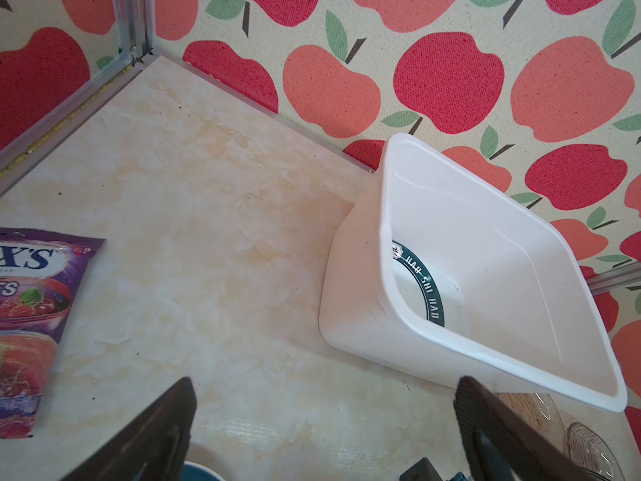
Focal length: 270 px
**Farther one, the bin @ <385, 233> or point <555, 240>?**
Point <555, 240>.

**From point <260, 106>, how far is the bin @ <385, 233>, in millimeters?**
412 mm.

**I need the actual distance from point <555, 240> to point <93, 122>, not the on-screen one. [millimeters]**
664 mm.

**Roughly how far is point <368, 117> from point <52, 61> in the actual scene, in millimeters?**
472 mm.

